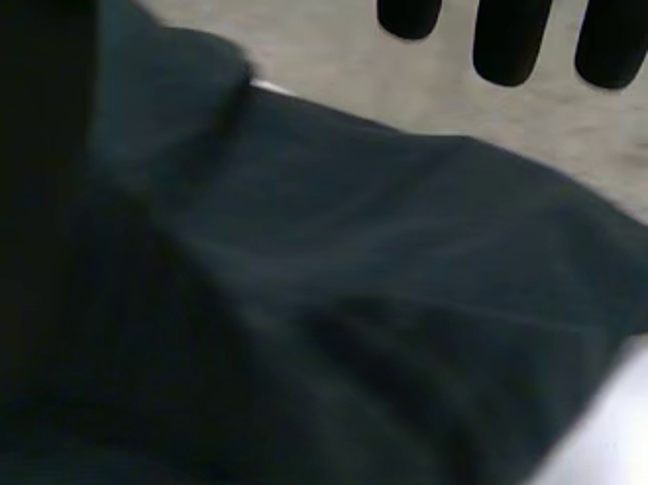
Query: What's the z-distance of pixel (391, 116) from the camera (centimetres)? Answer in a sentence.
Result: The z-distance from the camera to pixel (391, 116) is 69.7 cm.
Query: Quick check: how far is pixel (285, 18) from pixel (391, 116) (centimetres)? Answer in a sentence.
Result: The distance separating pixel (285, 18) and pixel (391, 116) is roughly 14.1 cm.
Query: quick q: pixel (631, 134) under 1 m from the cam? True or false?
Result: True.
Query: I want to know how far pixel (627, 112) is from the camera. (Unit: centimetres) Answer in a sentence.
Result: Pixel (627, 112) has a depth from the camera of 59.1 cm.
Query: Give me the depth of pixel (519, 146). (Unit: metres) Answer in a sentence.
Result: Pixel (519, 146) appears at a camera distance of 0.641 m.
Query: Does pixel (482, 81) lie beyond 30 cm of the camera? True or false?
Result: True.
